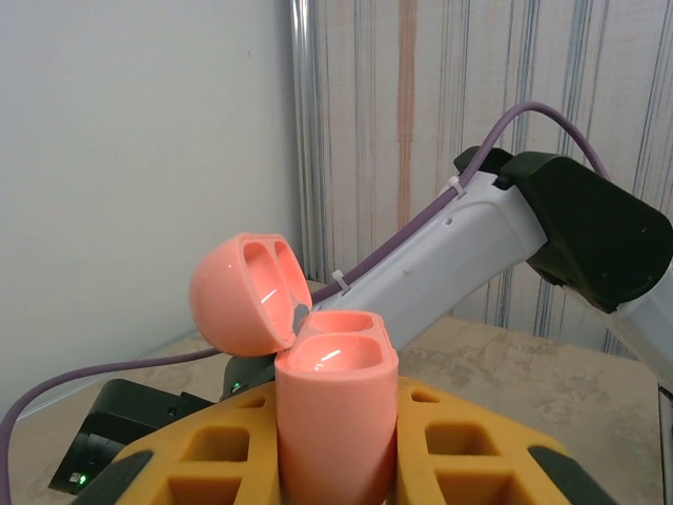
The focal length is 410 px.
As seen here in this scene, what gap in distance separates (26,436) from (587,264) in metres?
0.67

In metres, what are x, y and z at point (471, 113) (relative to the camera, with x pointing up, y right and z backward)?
(0.257, 0.262, -0.769)

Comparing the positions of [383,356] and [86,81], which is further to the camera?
[86,81]

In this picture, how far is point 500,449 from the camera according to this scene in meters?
0.06

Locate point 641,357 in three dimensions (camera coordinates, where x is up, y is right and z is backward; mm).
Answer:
(-87, 252, -330)

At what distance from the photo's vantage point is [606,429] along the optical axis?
1.666 feet

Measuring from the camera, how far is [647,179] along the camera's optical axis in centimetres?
63.8

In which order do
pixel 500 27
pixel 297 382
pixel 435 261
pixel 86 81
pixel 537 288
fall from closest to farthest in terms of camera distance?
pixel 297 382 → pixel 435 261 → pixel 86 81 → pixel 500 27 → pixel 537 288

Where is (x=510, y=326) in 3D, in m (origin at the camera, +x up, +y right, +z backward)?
(-0.155, 0.360, -0.823)

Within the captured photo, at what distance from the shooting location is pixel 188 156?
0.81 m

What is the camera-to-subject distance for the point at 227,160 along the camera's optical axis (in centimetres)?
88.5

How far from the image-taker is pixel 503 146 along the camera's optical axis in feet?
2.46

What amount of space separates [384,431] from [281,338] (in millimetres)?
22

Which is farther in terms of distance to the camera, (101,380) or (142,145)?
(142,145)

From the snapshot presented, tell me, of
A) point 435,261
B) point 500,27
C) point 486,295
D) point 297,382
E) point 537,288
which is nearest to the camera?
point 297,382

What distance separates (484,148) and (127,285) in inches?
27.22

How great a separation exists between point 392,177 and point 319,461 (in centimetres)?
86.6

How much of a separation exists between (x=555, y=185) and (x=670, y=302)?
159 mm

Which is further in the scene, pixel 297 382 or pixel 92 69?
pixel 92 69

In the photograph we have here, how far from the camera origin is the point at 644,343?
0.31 meters

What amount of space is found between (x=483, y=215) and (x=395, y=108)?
0.67 metres

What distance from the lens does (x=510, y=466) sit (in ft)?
0.19

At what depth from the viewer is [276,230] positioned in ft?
3.44
